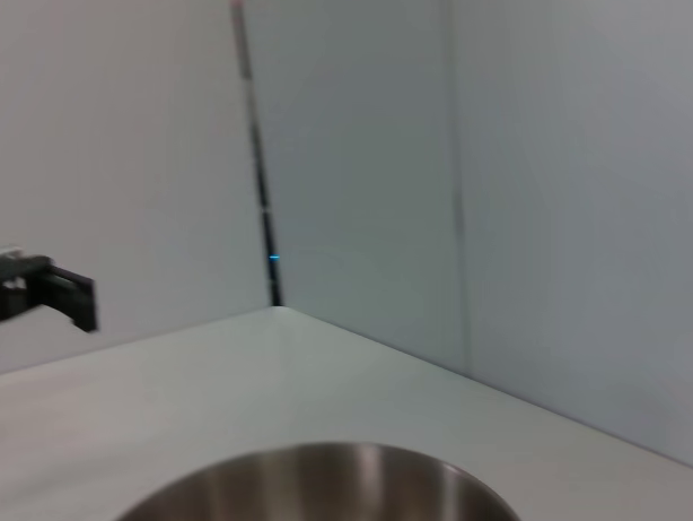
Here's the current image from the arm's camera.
**Question:** I'd like the distance from the camera to pixel x=208, y=90.
**Answer:** 941 millimeters

**Question:** I'd like the distance from the camera to pixel x=481, y=371.
**Answer:** 716 millimeters

**Question:** I'd like the distance from the camera to pixel x=636, y=189.
**Answer:** 523 millimeters

